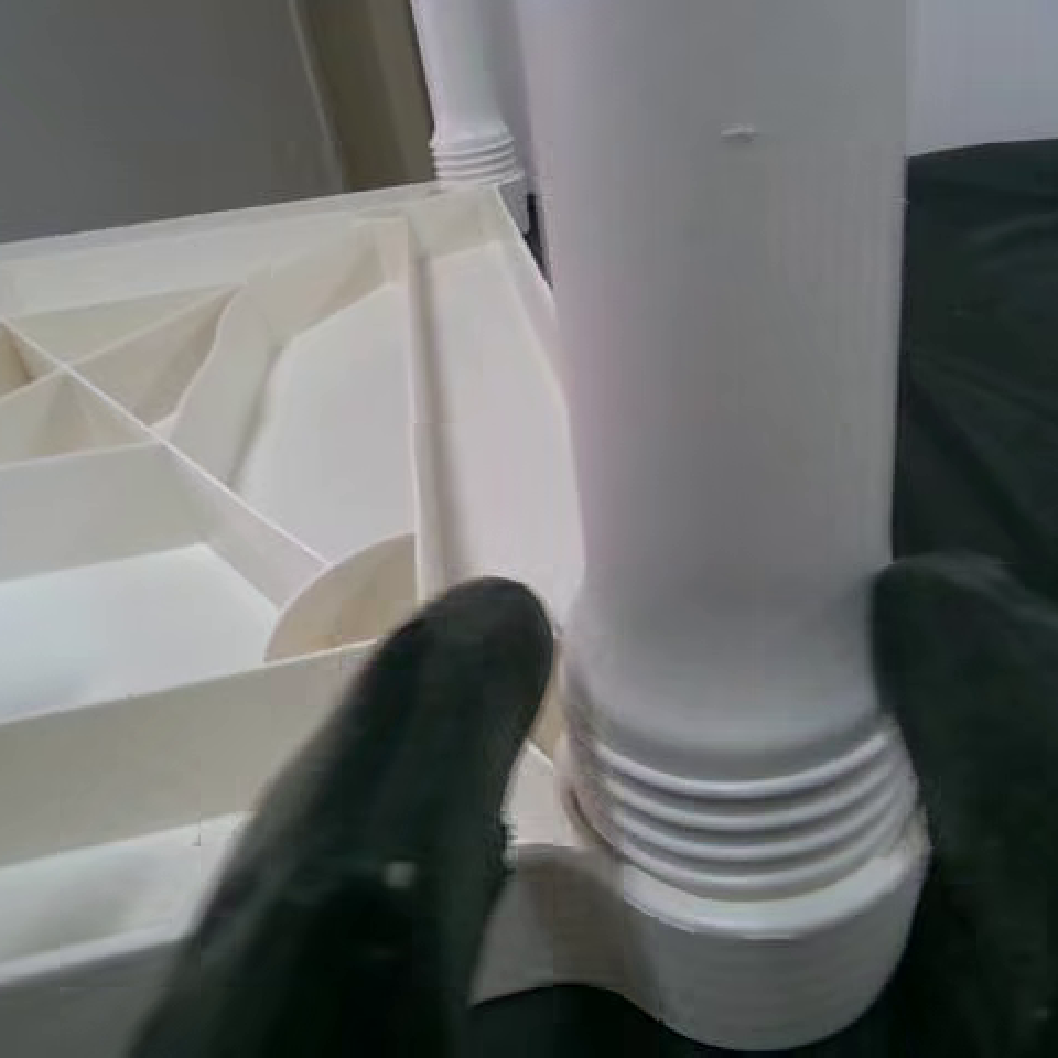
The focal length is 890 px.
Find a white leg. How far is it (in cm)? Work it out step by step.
Position in the image: (474, 148)
Edges: (435, 123), (499, 106)
Span in the image = √((499 − 435)² + (123 − 106)²) = 66 px
Actual span ≈ 3.3 cm
Depth = focal length × actual span / span in the image = 890 × 3.3 / 66 = 44.5 cm
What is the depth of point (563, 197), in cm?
8.2
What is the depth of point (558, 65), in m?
0.075
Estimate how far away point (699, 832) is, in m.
0.096
